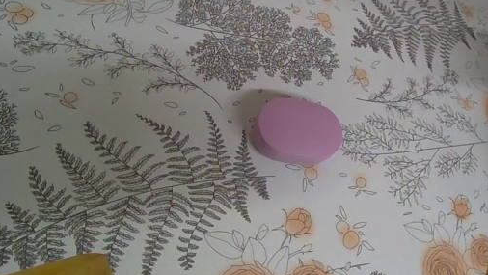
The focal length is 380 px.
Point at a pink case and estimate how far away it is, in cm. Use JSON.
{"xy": [297, 130], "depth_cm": 24.5}
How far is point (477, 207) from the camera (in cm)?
30.3
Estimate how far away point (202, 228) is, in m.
0.23
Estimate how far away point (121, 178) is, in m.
0.22
